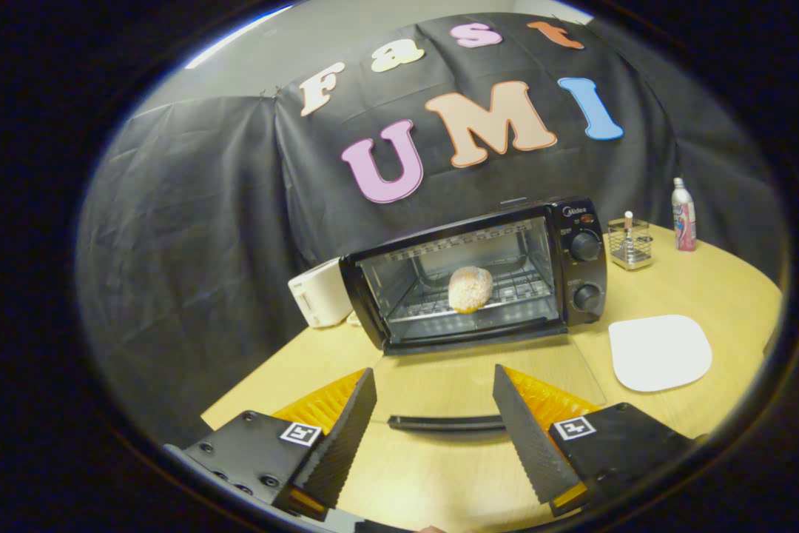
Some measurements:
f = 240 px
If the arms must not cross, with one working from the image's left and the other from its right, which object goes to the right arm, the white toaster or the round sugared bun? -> The round sugared bun
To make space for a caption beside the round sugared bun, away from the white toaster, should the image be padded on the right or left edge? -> Right
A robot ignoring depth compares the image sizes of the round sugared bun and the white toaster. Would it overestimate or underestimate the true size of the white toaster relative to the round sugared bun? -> Underestimate
